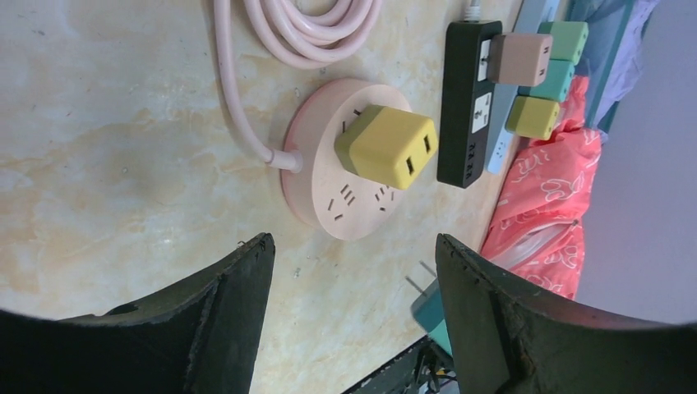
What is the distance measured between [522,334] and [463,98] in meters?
0.286

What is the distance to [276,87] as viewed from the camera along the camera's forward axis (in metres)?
0.201

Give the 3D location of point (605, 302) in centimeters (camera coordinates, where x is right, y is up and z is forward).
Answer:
(50.1, -21.0, 70.0)

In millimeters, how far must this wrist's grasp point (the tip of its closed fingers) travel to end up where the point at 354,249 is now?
162

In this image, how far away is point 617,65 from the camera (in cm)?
55.0

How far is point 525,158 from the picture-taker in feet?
1.771

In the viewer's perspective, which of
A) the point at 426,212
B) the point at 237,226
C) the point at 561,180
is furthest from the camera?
the point at 561,180

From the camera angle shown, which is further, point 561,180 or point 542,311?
point 561,180

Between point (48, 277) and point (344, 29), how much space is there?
0.605 ft

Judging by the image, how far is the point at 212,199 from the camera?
192 millimetres

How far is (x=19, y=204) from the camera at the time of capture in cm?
13.3

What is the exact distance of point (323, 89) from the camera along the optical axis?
0.219m

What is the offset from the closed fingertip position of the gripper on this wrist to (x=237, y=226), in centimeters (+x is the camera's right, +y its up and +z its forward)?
(-6.9, 0.2, 6.1)

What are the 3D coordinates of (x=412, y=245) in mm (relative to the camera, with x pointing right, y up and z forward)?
(63, -53, 390)

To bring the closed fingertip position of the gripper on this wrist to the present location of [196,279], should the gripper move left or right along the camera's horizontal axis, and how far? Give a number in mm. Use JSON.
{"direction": "left", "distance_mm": 43}

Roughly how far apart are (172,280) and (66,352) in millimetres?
158

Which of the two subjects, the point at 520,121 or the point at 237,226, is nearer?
the point at 237,226

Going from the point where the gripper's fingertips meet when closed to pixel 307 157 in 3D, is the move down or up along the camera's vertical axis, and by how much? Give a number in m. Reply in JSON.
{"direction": "up", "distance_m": 0.042}

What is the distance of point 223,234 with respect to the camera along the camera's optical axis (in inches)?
8.05

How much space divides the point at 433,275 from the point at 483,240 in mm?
160

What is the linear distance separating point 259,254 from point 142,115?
0.087 meters

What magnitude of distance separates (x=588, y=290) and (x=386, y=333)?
53.9 cm

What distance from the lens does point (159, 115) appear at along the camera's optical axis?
0.522 feet

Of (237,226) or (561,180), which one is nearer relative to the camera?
(237,226)

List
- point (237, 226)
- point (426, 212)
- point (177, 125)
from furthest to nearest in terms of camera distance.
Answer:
point (426, 212), point (237, 226), point (177, 125)

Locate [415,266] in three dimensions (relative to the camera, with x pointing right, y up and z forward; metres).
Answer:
(0.071, -0.080, 0.411)

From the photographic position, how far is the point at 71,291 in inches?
6.09
